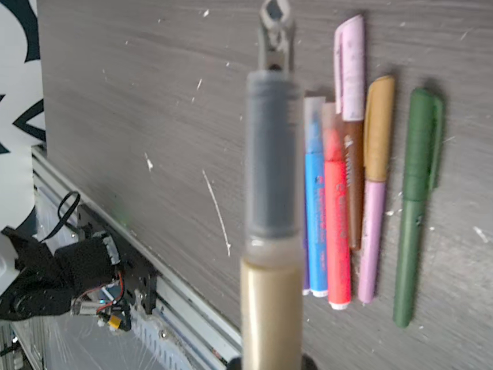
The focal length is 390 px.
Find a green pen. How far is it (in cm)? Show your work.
Location: (427, 106)
Endpoints: (406, 326), (429, 92)
Size in the image = √((429 − 406)² + (326 − 92)²) = 235 px
Actual size ≈ 13.5 cm
Distance = focal length × actual size ÷ size in the image = 390 × 13.5 ÷ 235 = 22.4 cm
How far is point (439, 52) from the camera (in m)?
0.21
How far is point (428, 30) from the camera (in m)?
0.21
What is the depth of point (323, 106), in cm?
25.4
